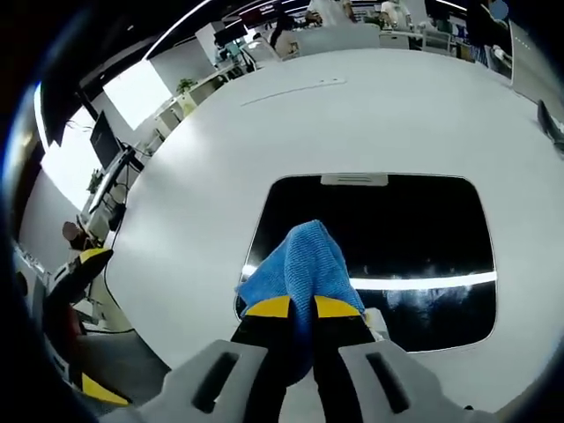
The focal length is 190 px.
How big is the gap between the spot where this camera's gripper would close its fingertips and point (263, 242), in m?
0.071

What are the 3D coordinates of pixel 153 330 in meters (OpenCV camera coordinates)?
(-0.190, 0.160, 0.165)

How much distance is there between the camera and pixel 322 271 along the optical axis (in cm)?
11.5

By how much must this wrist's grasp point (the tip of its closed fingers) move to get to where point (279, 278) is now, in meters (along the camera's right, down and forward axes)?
(-0.019, -0.013, -0.008)

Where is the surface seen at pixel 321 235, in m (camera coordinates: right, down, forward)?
(0.021, 0.015, 0.127)

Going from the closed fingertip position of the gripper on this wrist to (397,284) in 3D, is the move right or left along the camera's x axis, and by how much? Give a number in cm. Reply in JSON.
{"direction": "right", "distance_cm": 7.0}

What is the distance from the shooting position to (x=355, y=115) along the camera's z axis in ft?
0.850

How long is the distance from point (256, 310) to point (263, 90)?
621 millimetres

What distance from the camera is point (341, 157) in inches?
8.46

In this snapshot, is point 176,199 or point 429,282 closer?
point 429,282

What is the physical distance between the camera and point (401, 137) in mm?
202

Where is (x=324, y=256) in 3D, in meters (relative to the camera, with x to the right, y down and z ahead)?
(0.022, 0.027, 0.120)

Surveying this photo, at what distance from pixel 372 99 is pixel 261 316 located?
1.231 feet

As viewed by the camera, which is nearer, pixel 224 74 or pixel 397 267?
pixel 397 267

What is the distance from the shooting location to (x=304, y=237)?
125 mm

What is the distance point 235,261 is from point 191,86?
4.048 metres

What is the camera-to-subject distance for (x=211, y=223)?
229 mm

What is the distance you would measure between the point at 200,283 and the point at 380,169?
239 mm

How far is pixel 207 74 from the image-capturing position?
136.40 inches

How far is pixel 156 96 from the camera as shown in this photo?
2.870m

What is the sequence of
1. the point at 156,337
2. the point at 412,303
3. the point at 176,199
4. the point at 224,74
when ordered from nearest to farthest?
1. the point at 412,303
2. the point at 156,337
3. the point at 176,199
4. the point at 224,74

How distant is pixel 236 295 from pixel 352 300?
111 millimetres

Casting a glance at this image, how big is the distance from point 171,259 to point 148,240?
112mm

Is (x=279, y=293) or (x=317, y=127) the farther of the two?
(x=317, y=127)

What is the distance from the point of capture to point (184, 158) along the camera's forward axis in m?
0.400

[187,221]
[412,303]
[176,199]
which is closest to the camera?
[412,303]

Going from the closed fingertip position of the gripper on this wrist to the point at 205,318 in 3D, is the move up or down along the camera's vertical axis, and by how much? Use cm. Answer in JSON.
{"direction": "down", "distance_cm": 5.4}
